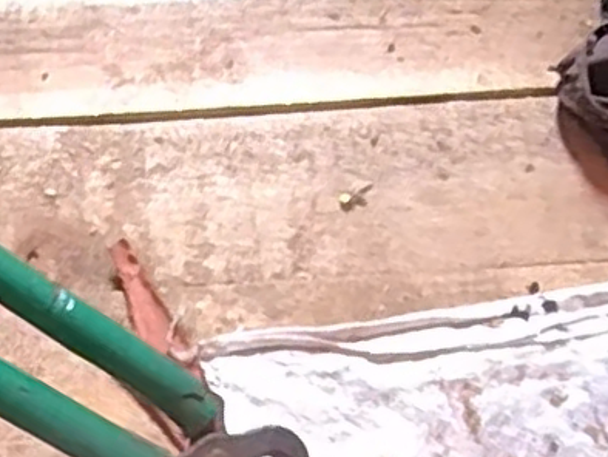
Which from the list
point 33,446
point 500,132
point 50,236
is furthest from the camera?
point 500,132

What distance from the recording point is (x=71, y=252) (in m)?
0.632

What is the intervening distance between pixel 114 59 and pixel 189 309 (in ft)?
0.689

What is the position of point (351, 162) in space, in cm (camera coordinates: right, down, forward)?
(3.4, -4.8, 68.0)

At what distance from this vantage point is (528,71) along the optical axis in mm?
718

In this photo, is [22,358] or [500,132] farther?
[500,132]

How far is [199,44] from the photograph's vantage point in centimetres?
70.3

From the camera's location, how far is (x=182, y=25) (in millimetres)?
706

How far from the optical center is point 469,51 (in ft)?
2.372

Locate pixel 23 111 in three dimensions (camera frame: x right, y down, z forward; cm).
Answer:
(-21.1, -8.8, 66.8)

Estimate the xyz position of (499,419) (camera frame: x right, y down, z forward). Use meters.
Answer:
(0.126, 0.124, 0.614)

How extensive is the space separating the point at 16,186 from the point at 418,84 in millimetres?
313

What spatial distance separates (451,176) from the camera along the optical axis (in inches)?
26.95

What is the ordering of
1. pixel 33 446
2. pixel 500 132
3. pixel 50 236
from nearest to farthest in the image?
pixel 33 446 → pixel 50 236 → pixel 500 132

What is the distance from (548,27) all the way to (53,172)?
399 mm

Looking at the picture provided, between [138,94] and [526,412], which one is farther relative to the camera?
[138,94]

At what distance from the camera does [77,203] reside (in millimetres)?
646

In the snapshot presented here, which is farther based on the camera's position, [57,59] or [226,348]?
[57,59]

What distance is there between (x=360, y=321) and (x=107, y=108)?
246mm

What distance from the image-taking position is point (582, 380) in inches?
24.87

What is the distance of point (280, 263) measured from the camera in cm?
64.5

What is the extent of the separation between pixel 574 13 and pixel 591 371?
0.939ft

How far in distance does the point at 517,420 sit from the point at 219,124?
0.293 m
